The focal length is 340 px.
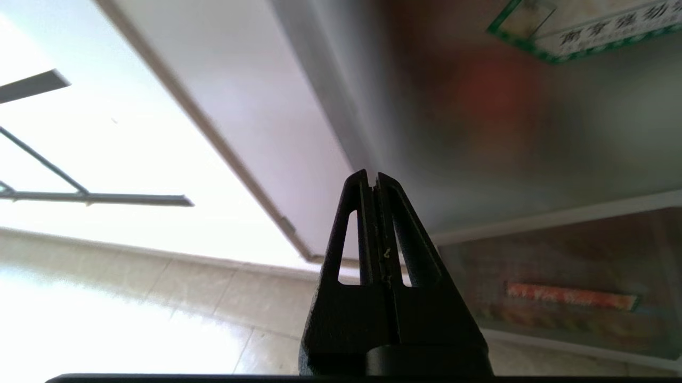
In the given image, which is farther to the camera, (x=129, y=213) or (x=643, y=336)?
(x=129, y=213)

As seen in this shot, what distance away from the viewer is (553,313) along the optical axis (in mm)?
892

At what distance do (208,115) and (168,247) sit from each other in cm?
139.7

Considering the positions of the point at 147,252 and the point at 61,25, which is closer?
the point at 61,25

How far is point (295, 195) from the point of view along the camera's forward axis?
4.076 feet

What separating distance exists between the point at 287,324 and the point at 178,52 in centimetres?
125.2

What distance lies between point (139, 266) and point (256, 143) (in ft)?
5.839

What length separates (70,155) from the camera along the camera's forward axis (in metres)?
1.691

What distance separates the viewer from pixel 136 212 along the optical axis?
1.835 meters

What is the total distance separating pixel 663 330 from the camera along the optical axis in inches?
30.87

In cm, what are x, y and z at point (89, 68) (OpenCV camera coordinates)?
(-74.5, -36.4, 100.7)

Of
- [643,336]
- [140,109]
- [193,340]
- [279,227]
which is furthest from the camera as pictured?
[193,340]

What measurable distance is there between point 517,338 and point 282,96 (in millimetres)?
1022

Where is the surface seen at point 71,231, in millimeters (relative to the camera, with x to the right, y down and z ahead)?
(-2068, 302, 2612)

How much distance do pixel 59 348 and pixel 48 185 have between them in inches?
39.87

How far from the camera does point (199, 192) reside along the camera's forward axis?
140.9 centimetres

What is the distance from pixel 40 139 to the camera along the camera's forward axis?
1664 mm

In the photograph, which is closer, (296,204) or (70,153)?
(296,204)

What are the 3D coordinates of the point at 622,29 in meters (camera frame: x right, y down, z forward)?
(0.224, -0.129, 0.269)

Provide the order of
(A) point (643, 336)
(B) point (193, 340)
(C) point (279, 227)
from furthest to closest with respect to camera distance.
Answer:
(B) point (193, 340) > (C) point (279, 227) > (A) point (643, 336)

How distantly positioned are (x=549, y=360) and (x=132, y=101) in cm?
162.0

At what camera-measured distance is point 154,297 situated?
207.4 centimetres

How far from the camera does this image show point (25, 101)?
55.79 inches
